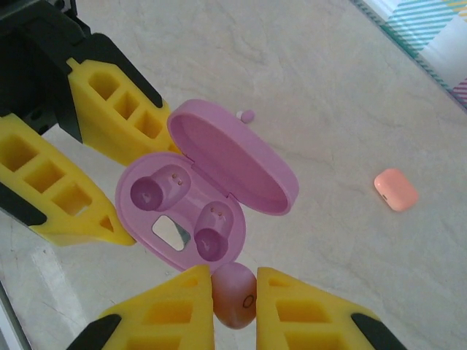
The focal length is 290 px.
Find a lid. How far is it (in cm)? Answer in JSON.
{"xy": [228, 153], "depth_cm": 11.8}
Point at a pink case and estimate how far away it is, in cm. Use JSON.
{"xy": [399, 193], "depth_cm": 39.9}
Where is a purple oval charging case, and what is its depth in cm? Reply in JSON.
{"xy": [226, 169], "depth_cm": 12.7}
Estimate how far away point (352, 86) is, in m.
0.479
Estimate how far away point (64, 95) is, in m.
0.122
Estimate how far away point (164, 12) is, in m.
0.494
